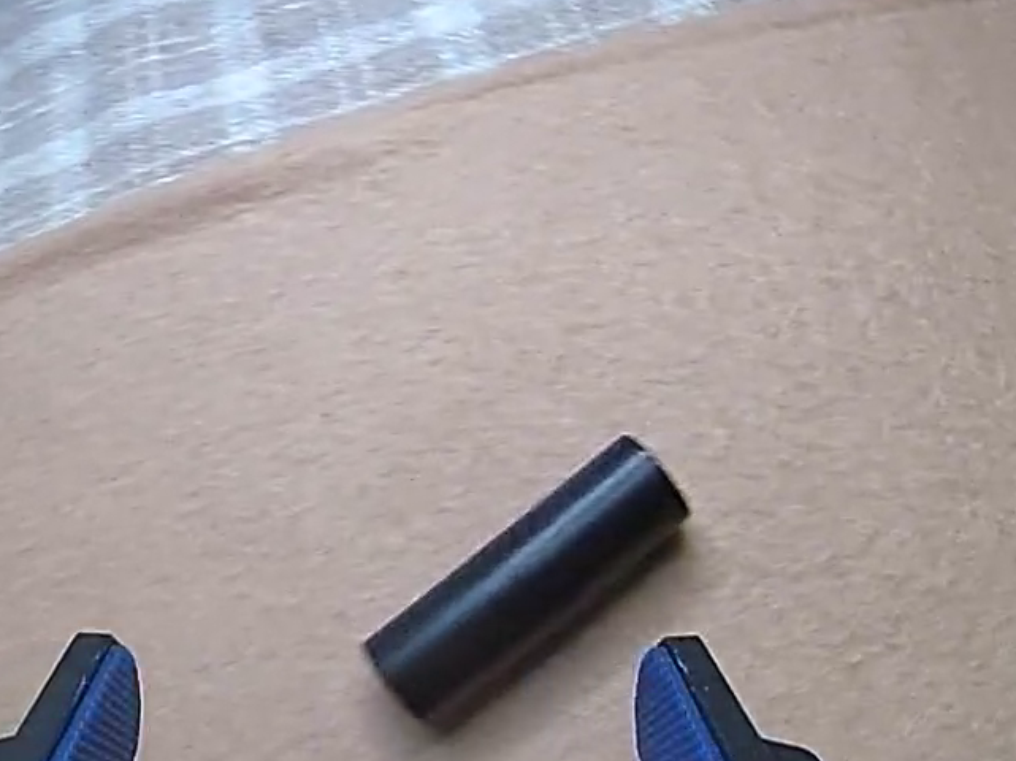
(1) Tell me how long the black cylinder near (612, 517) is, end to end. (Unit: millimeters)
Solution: 51 millimeters
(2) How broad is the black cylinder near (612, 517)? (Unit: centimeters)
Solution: 1.9 centimeters
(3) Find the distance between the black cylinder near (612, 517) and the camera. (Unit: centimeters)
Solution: 14.0 centimeters
